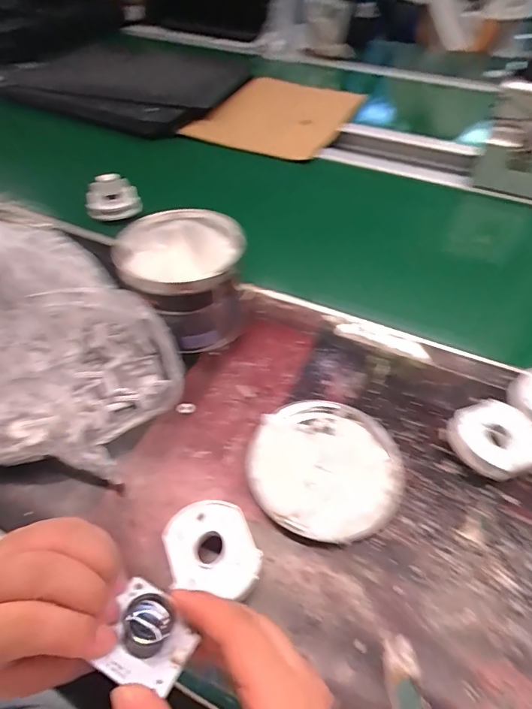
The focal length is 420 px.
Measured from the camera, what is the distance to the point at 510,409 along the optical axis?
1.255 feet

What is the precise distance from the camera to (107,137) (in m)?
0.970

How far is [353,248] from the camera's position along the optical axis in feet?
3.109

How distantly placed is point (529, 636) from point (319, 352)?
29.5 centimetres

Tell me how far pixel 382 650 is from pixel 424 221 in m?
0.757

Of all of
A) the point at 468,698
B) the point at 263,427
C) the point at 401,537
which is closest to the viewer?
the point at 468,698

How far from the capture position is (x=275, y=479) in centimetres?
36.1

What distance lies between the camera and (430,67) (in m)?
1.455

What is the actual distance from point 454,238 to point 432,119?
851 mm

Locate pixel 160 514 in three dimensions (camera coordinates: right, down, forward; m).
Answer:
(-0.090, 0.137, 0.360)

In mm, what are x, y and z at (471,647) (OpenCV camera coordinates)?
(143, 204, 293)

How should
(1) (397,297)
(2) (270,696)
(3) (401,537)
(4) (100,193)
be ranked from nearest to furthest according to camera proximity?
(2) (270,696) < (3) (401,537) < (4) (100,193) < (1) (397,297)

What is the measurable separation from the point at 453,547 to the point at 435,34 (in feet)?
5.813

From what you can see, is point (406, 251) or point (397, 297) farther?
point (397, 297)

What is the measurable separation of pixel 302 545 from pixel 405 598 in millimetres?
83

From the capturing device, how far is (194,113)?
891mm

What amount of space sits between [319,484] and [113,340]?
0.801 feet

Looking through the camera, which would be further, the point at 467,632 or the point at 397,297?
the point at 397,297

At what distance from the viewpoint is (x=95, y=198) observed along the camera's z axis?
624 mm

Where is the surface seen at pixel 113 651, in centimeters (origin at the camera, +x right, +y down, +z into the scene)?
(-6.7, 13.1, 18.6)

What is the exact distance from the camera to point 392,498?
35.9 cm

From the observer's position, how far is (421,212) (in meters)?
0.821

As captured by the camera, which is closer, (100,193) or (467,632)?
(467,632)
